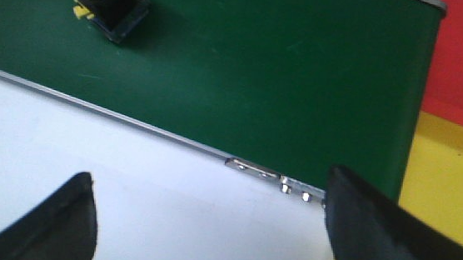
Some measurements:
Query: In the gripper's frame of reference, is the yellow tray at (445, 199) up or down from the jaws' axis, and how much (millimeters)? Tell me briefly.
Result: Move 125 mm down.
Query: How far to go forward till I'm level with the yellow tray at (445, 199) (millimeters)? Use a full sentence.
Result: The axial distance from the jaws to the yellow tray at (445, 199) is 178 mm.
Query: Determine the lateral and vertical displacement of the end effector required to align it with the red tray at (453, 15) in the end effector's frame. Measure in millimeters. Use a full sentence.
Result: The end effector points straight at the red tray at (453, 15) after shifting 209 mm right and 4 mm up.
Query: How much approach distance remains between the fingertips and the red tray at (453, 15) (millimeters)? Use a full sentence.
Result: In the gripper's forward direction, the gap from the tips to the red tray at (453, 15) measures 266 mm.
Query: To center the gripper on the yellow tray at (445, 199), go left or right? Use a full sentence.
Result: Horizontally, the yellow tray at (445, 199) is offset from the gripper to the right.
